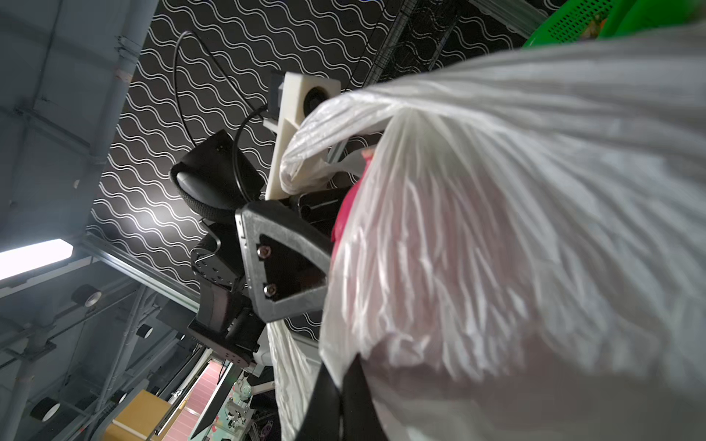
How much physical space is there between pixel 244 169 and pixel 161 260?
2.178ft

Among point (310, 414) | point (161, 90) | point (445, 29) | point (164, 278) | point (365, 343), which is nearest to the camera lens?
point (310, 414)

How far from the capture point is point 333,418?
0.061 m

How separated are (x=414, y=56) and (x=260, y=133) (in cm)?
42.9

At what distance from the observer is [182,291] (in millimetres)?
716

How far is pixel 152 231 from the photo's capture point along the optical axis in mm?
702

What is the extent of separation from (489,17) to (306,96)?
2.298 ft

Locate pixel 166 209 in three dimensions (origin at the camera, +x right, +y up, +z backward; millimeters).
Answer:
(-485, 11, -691)

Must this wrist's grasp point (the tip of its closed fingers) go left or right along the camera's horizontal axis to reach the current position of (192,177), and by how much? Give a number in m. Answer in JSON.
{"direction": "left", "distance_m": 0.122}

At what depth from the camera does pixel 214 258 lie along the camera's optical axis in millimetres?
256

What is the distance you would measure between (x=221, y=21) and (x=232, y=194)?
60.7cm

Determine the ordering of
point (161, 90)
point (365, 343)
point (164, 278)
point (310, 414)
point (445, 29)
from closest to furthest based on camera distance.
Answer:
1. point (310, 414)
2. point (365, 343)
3. point (445, 29)
4. point (161, 90)
5. point (164, 278)

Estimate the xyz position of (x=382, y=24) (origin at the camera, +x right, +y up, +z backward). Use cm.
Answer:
(10.4, 43.4, -60.3)

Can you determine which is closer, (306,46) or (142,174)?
(306,46)

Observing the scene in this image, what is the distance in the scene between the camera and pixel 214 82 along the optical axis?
630mm

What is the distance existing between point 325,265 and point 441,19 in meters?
0.708

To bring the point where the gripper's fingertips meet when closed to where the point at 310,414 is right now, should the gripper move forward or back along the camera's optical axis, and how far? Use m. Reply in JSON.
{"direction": "back", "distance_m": 0.033}

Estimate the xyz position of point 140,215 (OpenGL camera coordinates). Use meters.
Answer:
(-0.562, -0.004, -0.695)

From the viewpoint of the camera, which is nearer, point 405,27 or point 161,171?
point 405,27

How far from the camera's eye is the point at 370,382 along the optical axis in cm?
8.2

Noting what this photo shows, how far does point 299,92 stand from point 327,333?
0.413ft

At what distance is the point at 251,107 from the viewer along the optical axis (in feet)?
2.076

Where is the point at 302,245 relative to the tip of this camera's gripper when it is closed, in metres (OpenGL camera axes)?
(-0.017, 0.036, -0.024)

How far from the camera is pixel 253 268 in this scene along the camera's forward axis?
138 mm

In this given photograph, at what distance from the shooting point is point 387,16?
0.600 m

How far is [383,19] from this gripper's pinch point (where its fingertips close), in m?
0.717
